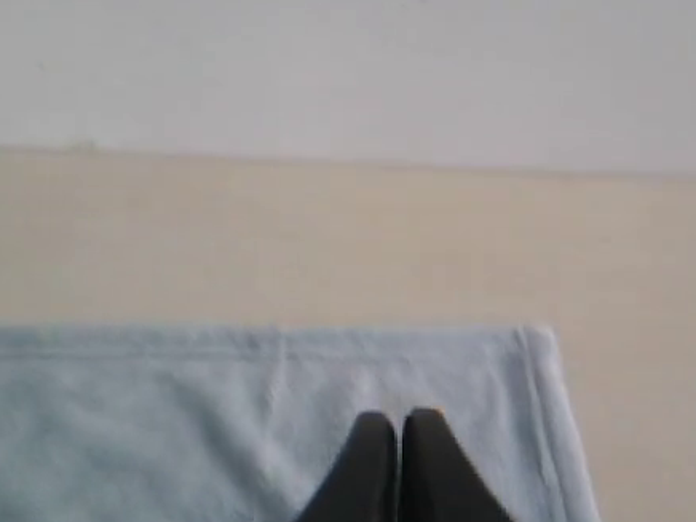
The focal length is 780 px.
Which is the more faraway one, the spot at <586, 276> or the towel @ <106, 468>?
spot at <586, 276>
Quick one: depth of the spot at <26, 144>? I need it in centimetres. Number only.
57.6
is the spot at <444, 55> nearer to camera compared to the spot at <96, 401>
no
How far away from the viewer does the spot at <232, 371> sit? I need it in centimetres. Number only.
43.3
